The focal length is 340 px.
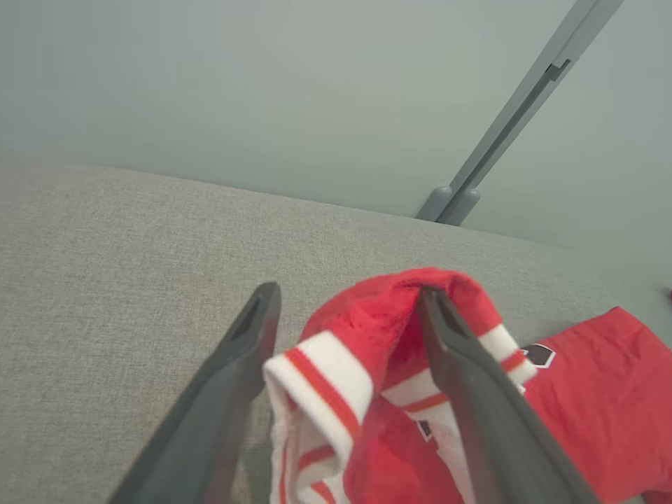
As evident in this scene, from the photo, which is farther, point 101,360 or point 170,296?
point 170,296

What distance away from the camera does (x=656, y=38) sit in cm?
45.3

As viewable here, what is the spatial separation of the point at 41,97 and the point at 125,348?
0.47 metres

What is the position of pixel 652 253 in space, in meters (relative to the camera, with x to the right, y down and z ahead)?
(0.883, 0.006, 0.906)

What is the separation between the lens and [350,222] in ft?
1.11

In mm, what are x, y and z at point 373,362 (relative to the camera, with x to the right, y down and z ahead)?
(10, 28, 90)

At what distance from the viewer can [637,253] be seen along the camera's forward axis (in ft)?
2.95

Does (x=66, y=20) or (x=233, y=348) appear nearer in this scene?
(x=233, y=348)

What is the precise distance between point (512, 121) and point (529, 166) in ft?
0.40

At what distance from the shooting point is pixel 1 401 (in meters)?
0.18

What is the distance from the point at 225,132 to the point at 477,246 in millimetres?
409

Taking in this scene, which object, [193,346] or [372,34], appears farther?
[372,34]

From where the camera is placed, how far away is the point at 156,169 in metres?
0.59

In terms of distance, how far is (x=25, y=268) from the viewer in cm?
22.8

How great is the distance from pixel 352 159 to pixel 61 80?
42.5 centimetres

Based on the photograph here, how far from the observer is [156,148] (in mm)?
556

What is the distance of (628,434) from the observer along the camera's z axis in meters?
0.20
